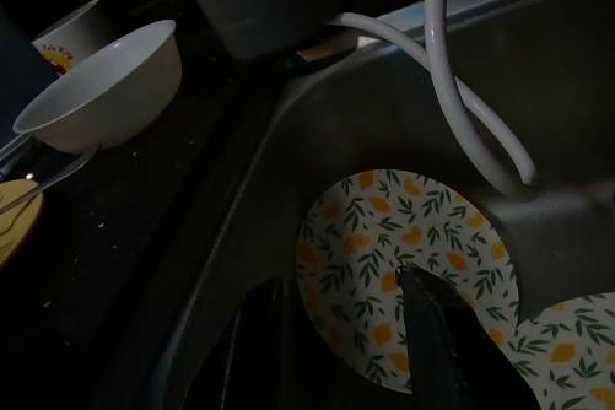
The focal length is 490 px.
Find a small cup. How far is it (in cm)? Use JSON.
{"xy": [81, 33], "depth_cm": 48.9}
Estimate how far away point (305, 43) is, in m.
0.41
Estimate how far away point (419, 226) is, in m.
0.40
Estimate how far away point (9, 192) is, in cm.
36.2
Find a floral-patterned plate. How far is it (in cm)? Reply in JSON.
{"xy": [379, 220], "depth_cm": 39.8}
